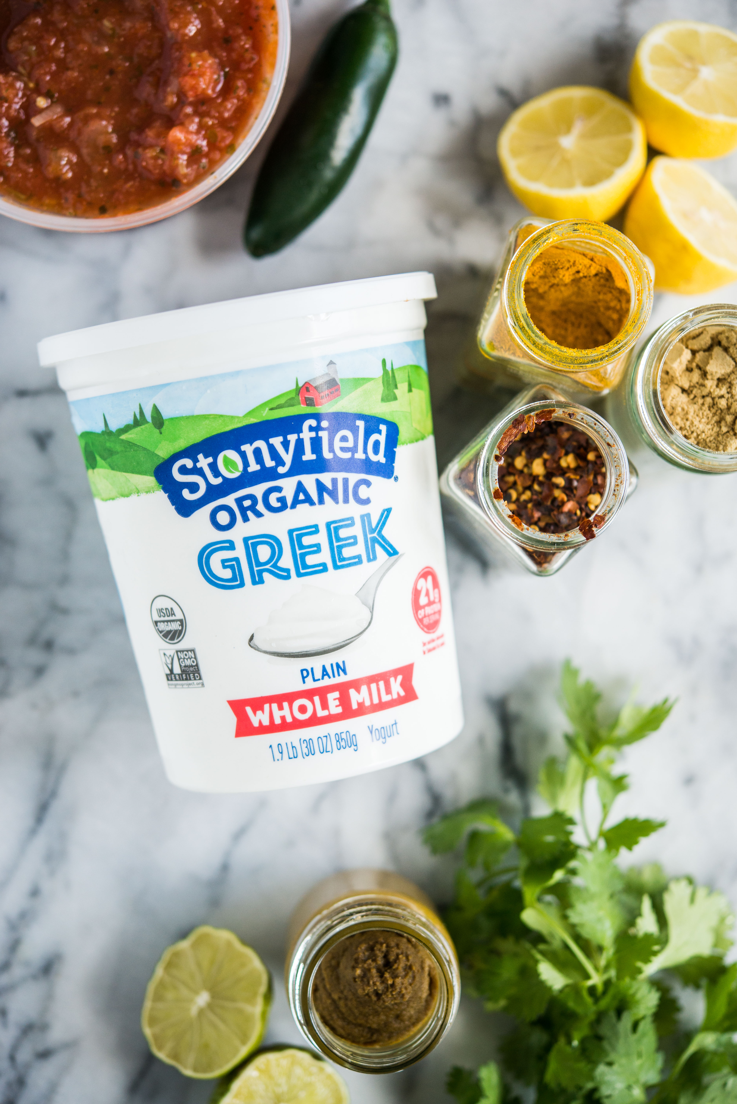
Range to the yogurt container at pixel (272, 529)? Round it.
The yogurt container at pixel (272, 529) sits about 28 centimetres away.
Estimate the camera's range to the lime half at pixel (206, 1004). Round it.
About 35 centimetres from the camera.
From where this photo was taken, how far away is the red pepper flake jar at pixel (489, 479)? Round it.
About 29 centimetres from the camera.
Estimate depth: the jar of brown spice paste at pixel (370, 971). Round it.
The camera is 32 centimetres from the jar of brown spice paste at pixel (370, 971).
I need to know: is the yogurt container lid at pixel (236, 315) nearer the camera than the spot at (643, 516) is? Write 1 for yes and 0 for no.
1
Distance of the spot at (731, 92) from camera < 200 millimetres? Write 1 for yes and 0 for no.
0
